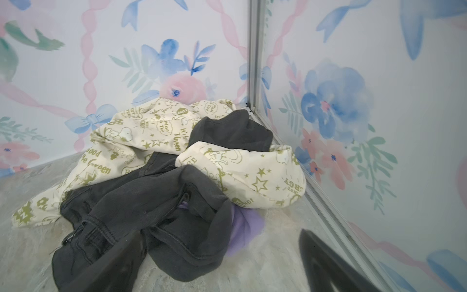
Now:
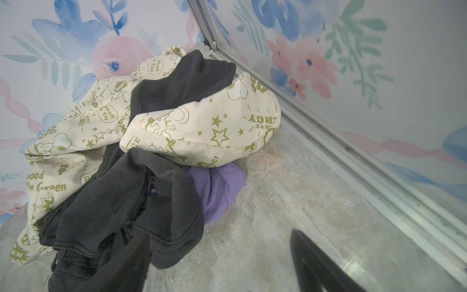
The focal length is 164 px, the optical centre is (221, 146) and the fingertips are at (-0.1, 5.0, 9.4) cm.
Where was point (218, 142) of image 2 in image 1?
[257, 188]
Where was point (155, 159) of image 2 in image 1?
[209, 181]
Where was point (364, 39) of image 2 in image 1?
[380, 162]
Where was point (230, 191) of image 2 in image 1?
[250, 233]
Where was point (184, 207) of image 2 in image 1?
[224, 231]
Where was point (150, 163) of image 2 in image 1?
[204, 183]
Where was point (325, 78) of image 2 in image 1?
[343, 173]
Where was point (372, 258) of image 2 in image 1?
out of view
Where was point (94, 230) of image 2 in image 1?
[123, 220]
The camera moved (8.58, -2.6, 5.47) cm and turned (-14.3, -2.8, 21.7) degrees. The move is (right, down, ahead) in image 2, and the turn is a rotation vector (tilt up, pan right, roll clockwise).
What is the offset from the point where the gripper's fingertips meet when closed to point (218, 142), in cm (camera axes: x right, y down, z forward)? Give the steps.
In image 1: (257, 188)
Lens distortion: small
With the camera's turn undone = (257, 188) rotated by (14.3, 2.8, -21.7) degrees = (270, 130)
Disparity in x = 270 - 218 = 52 px
Pixels from centre = 270 - 221 = 49 px
Depth = (focal length · move right - pixels from centre · move ahead) / disparity = (164 · 8.58 - 49 · 5.47) / 52 = (1407.12 - 268.03) / 52 = 1139.09 / 52 = 21.9 cm
Right of the camera = (x - centre x) · depth / focal length = (218 - 221) · 21.9 / 164 = -0.4 cm
Down from the camera = (y - centre y) · depth / focal length = (142 - 146) · 21.9 / 164 = -0.5 cm
From the fingertips = (right, down, depth) - fingertips = (-0.4, -0.5, 21.9) - (-0.1, 5.0, 9.4) = (-0.3, -5.5, 12.5) cm
Is that point where the fingertips would close? no
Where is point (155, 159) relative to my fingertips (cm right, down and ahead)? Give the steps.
In image 1: (209, 181)
Lens distortion: small
With the camera's turn undone = (209, 181) rotated by (14.3, 2.8, -21.7) degrees = (223, 141)
Disparity in x = 223 - 155 = 68 px
Pixels from centre = 223 - 221 = 2 px
Depth = (focal length · move right - pixels from centre · move ahead) / disparity = (164 · 8.58 - 2 · 5.47) / 68 = (1407.12 - 10.94) / 68 = 1396.18 / 68 = 20.5 cm
Right of the camera = (x - centre x) · depth / focal length = (155 - 221) · 20.5 / 164 = -8.2 cm
Down from the camera = (y - centre y) · depth / focal length = (159 - 146) · 20.5 / 164 = 1.6 cm
From the fingertips = (right, down, depth) - fingertips = (-8.2, 1.6, 20.5) - (-0.1, 5.0, 9.4) = (-8.1, -3.4, 11.1) cm
Is that point where the fingertips would close? no
